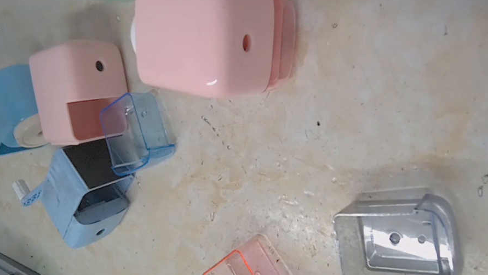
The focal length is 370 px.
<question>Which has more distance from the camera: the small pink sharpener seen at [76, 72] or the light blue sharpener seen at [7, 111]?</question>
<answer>The light blue sharpener.</answer>
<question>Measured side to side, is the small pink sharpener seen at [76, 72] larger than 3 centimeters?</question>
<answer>Yes.</answer>
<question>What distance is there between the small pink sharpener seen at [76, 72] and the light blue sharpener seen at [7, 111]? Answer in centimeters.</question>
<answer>12.0 centimeters.</answer>
